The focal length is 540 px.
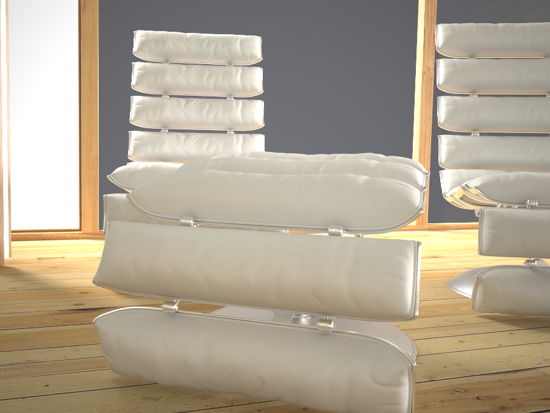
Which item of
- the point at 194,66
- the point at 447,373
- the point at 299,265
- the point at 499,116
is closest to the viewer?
the point at 299,265

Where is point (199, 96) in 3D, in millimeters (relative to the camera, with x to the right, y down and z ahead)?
(-389, -567, 2773)

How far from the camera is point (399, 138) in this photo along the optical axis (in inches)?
125

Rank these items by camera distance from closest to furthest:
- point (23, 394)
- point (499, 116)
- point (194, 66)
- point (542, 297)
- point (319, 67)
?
point (23, 394), point (542, 297), point (499, 116), point (194, 66), point (319, 67)

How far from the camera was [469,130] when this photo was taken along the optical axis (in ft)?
6.79

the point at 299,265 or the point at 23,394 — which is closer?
the point at 299,265

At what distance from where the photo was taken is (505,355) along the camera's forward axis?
47.5 inches

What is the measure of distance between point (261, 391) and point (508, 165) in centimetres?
147

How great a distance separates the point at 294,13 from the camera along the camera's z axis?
2892 mm

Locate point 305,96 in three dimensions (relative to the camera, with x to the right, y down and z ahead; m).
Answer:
(0.17, -0.61, 2.96)

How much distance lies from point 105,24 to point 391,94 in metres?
1.60

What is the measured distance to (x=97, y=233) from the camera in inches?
105

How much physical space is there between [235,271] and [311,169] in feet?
1.11

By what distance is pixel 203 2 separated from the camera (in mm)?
2734

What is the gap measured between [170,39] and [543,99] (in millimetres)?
1517

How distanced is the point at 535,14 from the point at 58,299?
10.7 ft

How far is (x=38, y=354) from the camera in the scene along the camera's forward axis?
3.73 feet

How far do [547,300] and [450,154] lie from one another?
72cm

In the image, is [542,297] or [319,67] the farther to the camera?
[319,67]

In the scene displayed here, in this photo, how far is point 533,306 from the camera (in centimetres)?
142

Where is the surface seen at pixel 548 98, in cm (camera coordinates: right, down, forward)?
(101, -40, 200)

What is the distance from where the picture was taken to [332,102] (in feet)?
9.87

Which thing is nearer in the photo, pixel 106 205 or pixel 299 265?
pixel 299 265
